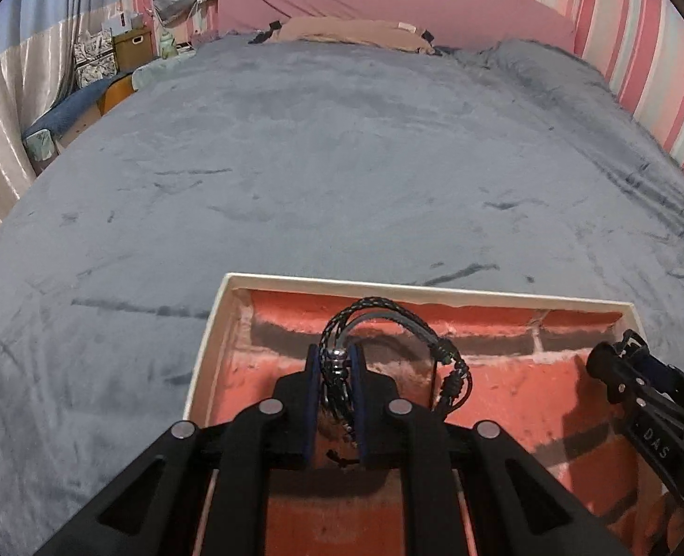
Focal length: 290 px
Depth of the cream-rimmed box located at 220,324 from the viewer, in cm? ~14.3 centimeters
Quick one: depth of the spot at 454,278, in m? ~0.205 meters
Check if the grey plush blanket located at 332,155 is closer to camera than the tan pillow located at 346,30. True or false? True
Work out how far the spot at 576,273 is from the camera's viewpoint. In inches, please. ~8.7 inches
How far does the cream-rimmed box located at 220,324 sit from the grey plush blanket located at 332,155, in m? ~0.221 meters
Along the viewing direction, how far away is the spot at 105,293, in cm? ~17.0 centimeters
